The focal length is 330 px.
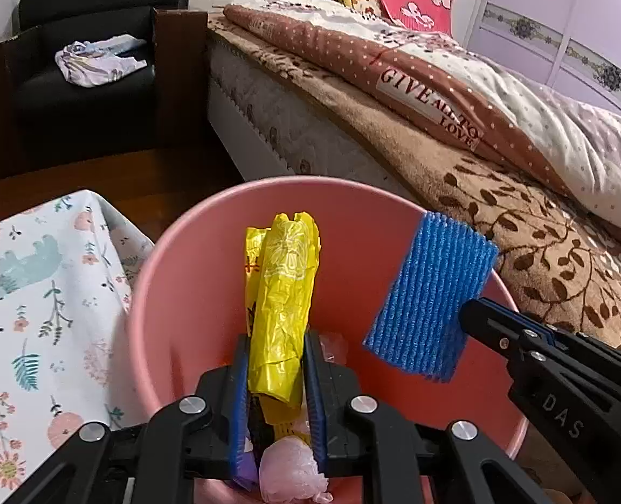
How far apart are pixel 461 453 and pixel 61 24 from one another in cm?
171.4

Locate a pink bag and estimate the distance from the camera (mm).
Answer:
(291, 475), 227 mm

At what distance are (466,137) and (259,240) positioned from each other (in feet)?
1.252

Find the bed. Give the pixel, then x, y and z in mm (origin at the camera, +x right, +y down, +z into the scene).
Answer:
[545, 236], at (270, -18, 309)

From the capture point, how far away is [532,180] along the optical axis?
1.284ft

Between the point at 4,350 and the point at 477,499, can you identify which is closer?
the point at 477,499

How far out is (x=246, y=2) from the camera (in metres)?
0.961

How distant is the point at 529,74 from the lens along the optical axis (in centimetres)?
190.8

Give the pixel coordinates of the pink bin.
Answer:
(330, 246)

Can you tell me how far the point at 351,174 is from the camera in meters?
0.508

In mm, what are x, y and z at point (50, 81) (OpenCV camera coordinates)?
(-853, -588, 746)

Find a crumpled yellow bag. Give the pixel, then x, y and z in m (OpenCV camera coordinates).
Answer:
(284, 300), at (-0.009, 0.017, 0.117)

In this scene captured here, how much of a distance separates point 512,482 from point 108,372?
16.8 cm

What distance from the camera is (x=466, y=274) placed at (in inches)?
6.88

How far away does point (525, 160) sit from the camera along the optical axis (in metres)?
0.376

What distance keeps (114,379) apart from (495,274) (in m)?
0.239

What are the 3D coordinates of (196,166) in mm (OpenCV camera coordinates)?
(-398, -307, 1098)

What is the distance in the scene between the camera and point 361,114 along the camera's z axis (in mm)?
462

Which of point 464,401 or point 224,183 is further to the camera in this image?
point 224,183

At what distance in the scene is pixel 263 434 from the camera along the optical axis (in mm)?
267
